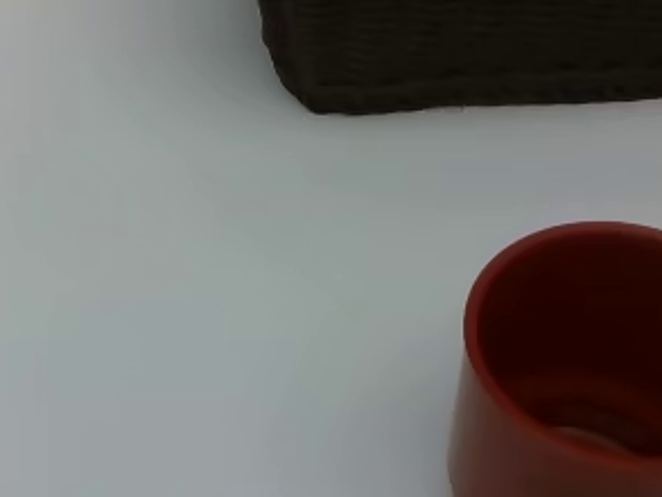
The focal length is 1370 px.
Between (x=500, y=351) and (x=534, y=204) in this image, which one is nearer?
(x=500, y=351)

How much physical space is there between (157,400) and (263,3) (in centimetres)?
16.0

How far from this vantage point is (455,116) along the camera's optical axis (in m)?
0.569

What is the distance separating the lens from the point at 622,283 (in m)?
0.416

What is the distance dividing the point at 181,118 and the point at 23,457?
0.172 metres

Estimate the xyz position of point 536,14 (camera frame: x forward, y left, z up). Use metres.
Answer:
(0.530, -0.077, 0.088)

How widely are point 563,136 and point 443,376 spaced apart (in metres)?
0.138

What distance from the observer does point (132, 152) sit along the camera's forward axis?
54.1cm

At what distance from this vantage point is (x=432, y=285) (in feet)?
1.658

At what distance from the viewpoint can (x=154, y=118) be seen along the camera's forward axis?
55.5 centimetres

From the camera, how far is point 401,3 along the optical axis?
1.672 ft

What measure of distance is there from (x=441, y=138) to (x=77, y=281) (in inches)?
6.36

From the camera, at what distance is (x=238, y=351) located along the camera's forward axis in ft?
1.567

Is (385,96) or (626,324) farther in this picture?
(385,96)

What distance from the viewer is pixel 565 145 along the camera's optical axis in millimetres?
563

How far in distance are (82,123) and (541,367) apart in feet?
0.715

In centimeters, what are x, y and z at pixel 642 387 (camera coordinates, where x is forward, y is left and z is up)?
(44.1, -9.8, -4.4)

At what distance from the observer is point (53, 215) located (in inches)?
20.24

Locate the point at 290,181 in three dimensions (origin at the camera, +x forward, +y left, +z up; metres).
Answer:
(0.537, 0.016, 0.026)

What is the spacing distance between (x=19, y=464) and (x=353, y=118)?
207 mm
